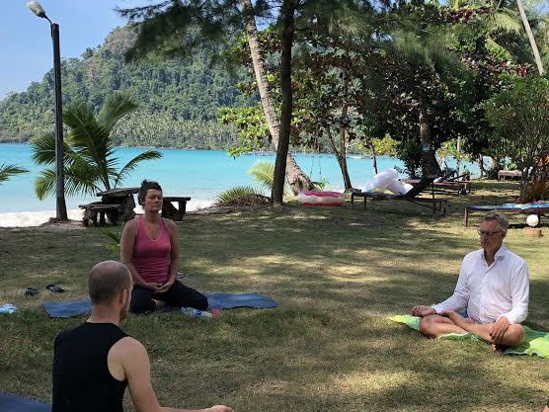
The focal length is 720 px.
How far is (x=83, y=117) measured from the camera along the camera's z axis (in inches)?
618

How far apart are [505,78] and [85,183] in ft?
44.5

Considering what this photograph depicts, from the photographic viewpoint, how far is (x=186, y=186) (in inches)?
2123

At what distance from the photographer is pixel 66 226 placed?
13.8 meters

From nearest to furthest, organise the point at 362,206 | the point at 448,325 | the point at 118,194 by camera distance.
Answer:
the point at 448,325
the point at 118,194
the point at 362,206

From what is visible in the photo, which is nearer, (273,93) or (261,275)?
(261,275)

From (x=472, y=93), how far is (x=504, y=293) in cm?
1825

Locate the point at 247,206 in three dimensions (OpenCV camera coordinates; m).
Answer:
(-0.65, 0.01, 17.86)

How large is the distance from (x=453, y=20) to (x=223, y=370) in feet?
57.7

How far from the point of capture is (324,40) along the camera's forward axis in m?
18.0

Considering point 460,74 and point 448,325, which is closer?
point 448,325

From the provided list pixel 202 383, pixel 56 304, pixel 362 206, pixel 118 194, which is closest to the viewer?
pixel 202 383

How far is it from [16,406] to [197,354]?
1.37 metres

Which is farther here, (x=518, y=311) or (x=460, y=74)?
(x=460, y=74)

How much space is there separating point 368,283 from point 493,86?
16.5 meters

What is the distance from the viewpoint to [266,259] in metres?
9.73

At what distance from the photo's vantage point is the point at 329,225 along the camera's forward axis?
549 inches

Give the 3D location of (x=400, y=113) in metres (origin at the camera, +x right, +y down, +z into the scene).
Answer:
(4.06, -2.99, 23.07)

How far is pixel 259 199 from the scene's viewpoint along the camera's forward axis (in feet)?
60.1

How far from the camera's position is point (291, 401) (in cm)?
419

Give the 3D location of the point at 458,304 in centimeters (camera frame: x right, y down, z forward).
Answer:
(146, 78, 556)

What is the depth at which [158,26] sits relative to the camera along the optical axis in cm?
1507

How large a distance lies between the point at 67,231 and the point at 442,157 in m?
22.3
